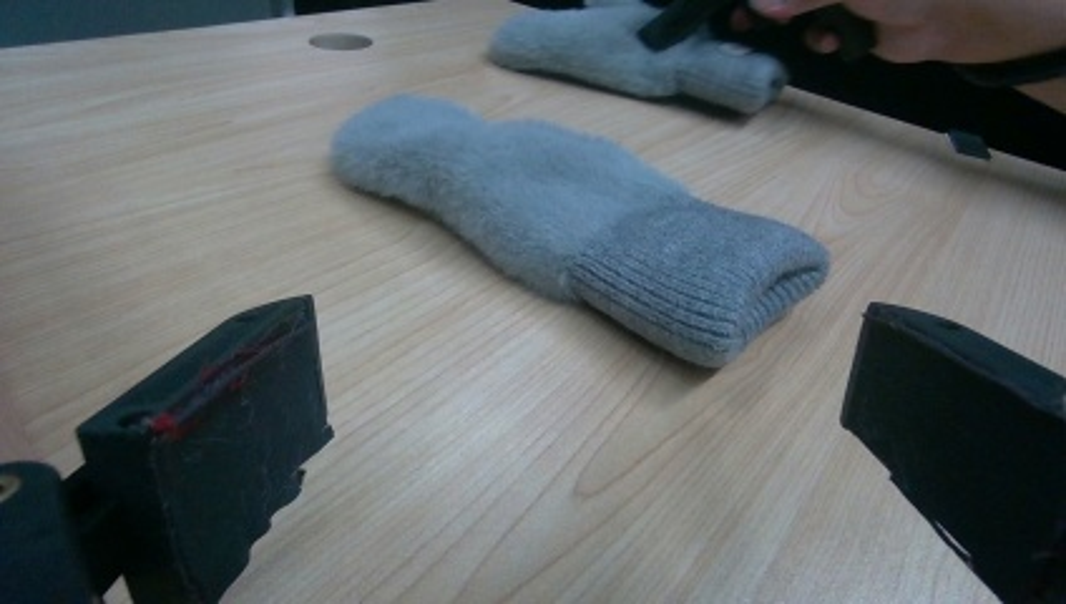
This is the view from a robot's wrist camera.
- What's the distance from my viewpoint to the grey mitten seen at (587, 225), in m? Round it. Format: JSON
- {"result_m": 0.21}
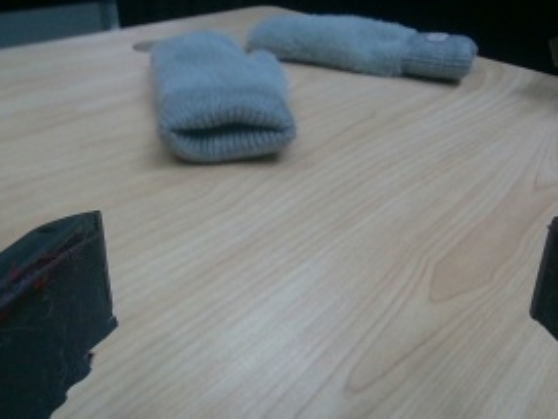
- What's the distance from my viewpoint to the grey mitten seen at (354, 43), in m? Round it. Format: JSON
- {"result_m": 0.42}
